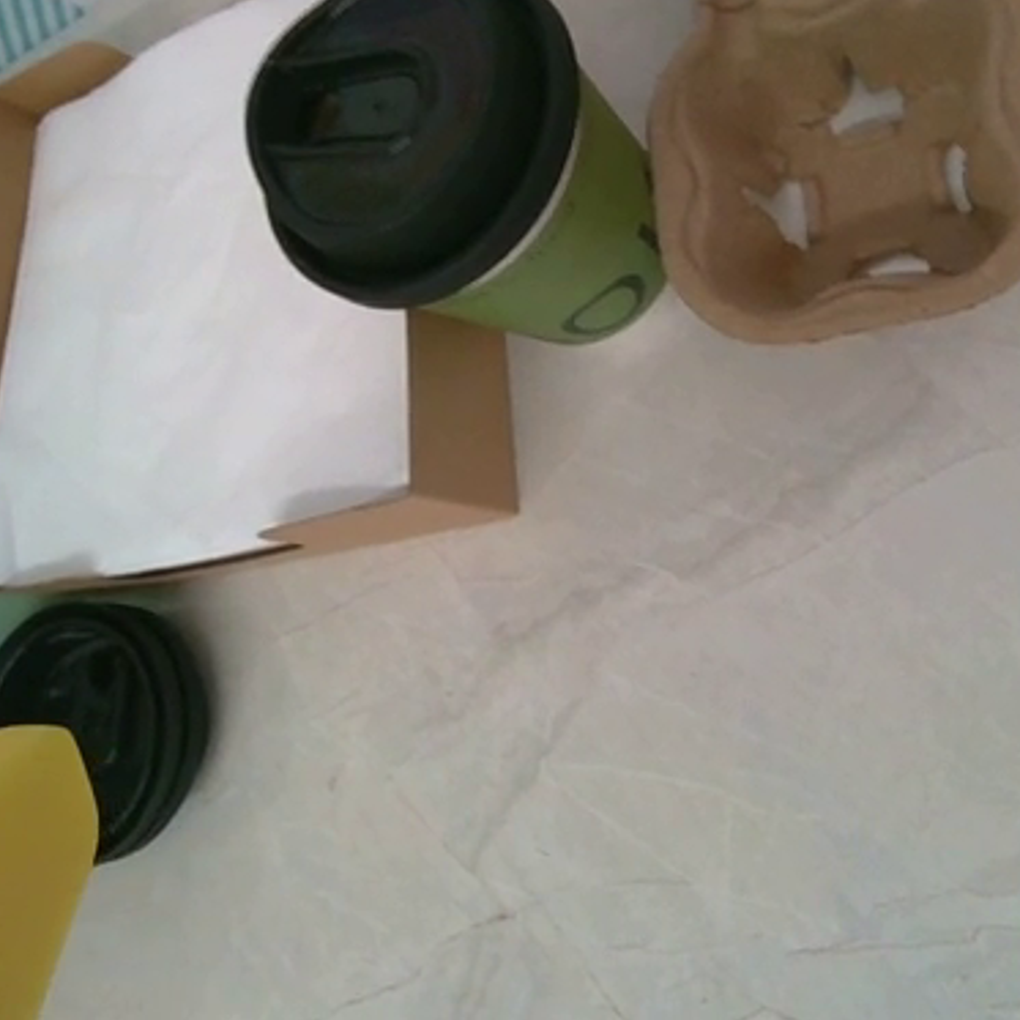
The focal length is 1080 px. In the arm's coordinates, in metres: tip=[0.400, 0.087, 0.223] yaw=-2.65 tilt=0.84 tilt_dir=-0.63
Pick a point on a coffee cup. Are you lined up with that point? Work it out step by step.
Coffee cup: at (564, 233)
Where the gripper would land if lowered straight down: (978, 707)
Error right in the picture ≈ -0.073 m
Error up in the picture ≈ 0.112 m
Picture right, in the arm's axes = (cos(yaw), sin(yaw)) = (cos(-2.65), sin(-2.65)) = (-0.882, -0.472)
Picture up, in the arm's axes = (-sin(yaw), cos(yaw)) = (0.472, -0.882)
Move = error right × picture right + error up × picture up = -0.073 × (-0.882, -0.472) + 0.112 × (0.472, -0.882) = (0.117, -0.064) m
Target = tip + move = (0.400, 0.087) + (0.117, -0.064) = (0.517, 0.023) m
Length of the move = √(0.117² + (-0.064)²) = 0.133 m
Lined up (within 0.02 m)? 0.133 ≥ 0.02, so no
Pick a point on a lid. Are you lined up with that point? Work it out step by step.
Lid: at (408, 124)
Where the gripper would land if lowered straight down: (978, 707)
Error right in the picture ≈ -0.094 m
Error up in the picture ≈ 0.130 m
Picture right, in the arm's axes = (cos(yaw), sin(yaw)) = (cos(-2.65), sin(-2.65)) = (-0.882, -0.472)
Picture up, in the arm's axes = (-sin(yaw), cos(yaw)) = (0.472, -0.882)
Move = error right × picture right + error up × picture up = -0.094 × (-0.882, -0.472) + 0.130 × (0.472, -0.882) = (0.144, -0.070) m
Target = tip + move = (0.400, 0.087) + (0.144, -0.070) = (0.544, 0.017) m
Length of the move = √(0.144² + (-0.070)²) = 0.160 m
Lined up (within 0.02 m)? 0.160 ≥ 0.02, so no
